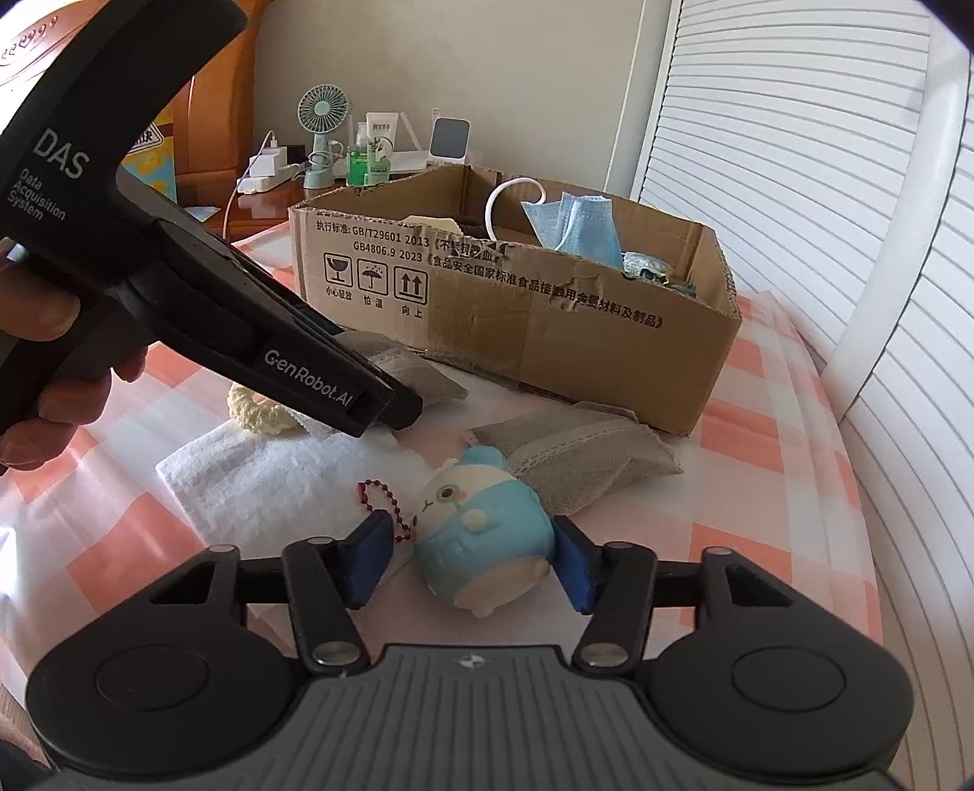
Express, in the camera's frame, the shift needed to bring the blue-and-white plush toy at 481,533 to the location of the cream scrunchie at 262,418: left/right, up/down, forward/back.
9.8 centimeters left; 3.0 centimeters up; 7.6 centimeters forward.
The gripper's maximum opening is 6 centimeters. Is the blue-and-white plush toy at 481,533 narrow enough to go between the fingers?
Yes.
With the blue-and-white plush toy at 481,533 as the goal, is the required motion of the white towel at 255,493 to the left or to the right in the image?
Right.
